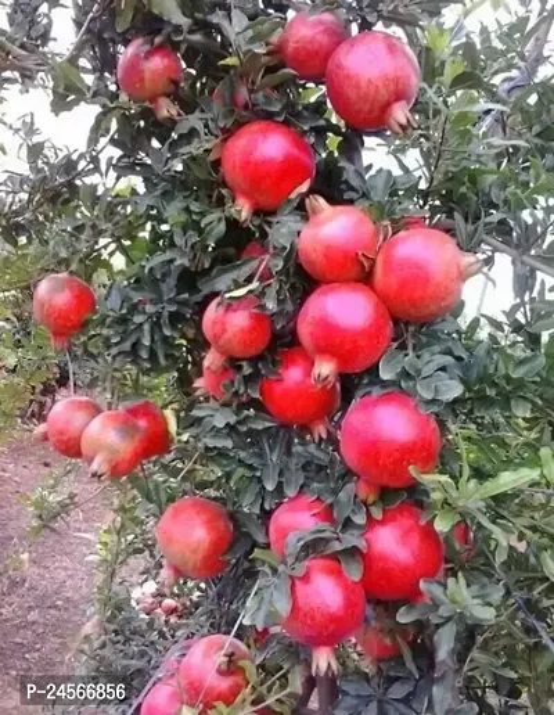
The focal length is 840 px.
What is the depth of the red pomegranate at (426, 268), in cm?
48.7
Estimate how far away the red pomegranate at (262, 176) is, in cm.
53.7
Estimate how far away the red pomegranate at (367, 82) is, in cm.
52.0
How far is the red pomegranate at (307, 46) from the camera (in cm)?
53.7
